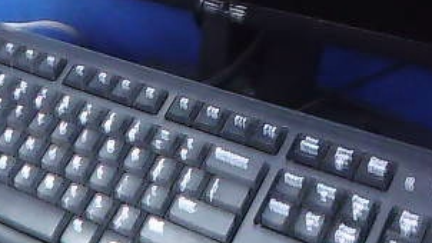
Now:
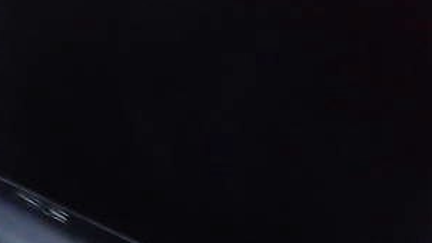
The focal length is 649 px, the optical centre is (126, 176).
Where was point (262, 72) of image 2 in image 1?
out of view
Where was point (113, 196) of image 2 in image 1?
out of view
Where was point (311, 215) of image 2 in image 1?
out of view
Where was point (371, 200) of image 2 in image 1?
out of view
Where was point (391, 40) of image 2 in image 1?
out of view
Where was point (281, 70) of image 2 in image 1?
out of view
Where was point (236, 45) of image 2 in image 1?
out of view
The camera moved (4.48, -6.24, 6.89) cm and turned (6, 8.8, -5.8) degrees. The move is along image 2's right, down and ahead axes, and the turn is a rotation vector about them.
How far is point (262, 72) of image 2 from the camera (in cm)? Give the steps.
In image 1: out of view, so can't triangulate
Depth ~ 20.1 cm
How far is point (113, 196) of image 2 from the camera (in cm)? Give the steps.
In image 1: out of view, so can't triangulate
Depth ~ 26.2 cm
